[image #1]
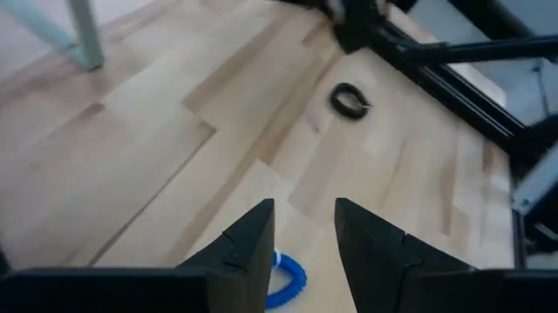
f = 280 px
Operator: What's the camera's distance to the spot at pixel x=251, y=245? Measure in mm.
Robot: ~67 mm.
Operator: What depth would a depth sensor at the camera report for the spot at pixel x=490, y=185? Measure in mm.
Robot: ~388 mm.
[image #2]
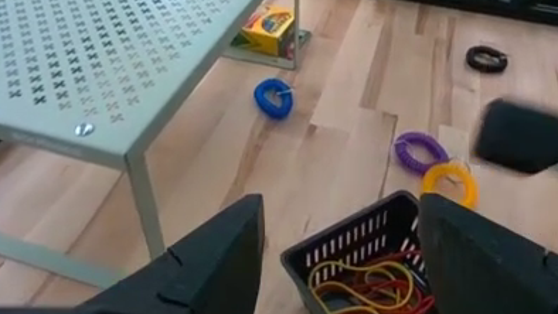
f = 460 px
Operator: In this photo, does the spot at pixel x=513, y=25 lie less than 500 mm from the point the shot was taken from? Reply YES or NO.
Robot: NO.
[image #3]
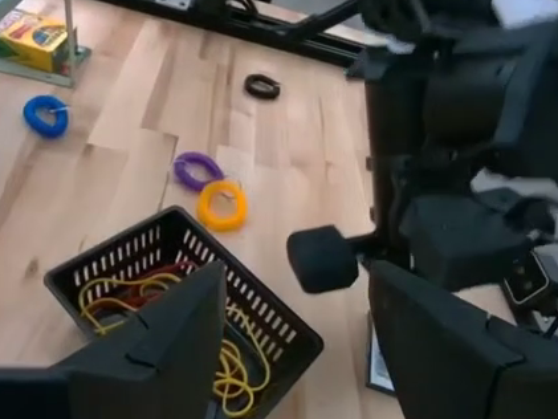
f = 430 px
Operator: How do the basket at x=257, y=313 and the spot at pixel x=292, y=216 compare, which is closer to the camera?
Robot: The basket at x=257, y=313.
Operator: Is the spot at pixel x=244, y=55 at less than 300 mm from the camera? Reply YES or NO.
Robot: NO.
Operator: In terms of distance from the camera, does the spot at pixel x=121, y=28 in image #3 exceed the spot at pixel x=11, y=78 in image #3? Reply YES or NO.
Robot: YES.
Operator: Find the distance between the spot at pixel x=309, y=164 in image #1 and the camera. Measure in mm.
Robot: ~280 mm.
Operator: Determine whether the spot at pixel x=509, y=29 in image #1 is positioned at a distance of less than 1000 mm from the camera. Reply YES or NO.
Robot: YES.
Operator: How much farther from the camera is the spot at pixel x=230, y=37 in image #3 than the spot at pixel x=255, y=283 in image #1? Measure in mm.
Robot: 615 mm.
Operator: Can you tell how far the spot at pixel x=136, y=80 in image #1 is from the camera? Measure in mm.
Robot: ~247 mm.
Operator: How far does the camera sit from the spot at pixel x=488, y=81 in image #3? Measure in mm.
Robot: ~210 mm.
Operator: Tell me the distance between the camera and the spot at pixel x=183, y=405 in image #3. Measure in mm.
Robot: ~68 mm.
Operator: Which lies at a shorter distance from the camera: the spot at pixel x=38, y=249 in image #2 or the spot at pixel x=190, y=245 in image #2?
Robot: The spot at pixel x=190, y=245 in image #2.
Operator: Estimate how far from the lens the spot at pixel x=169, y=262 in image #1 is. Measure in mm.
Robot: ~193 mm.
